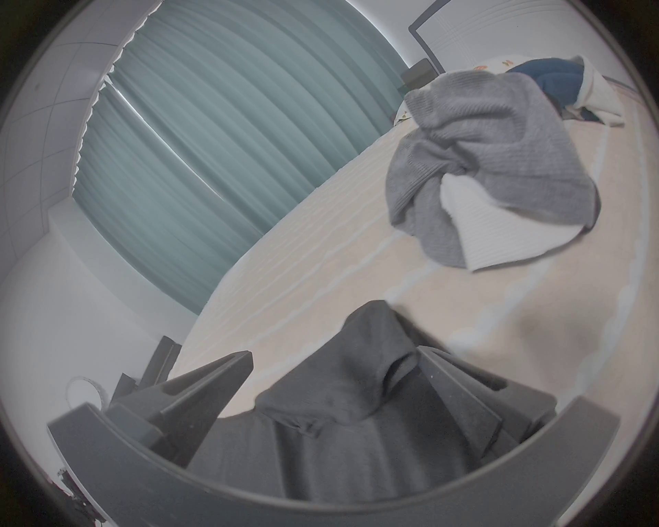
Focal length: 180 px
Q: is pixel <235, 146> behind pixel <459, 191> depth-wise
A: yes
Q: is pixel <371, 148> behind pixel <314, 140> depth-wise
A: no
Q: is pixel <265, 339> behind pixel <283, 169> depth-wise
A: no
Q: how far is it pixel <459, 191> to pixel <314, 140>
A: A string stretched from pixel <459, 191> to pixel <314, 140> would measure 124.9 centimeters.
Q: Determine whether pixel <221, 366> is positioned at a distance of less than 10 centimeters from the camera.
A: yes
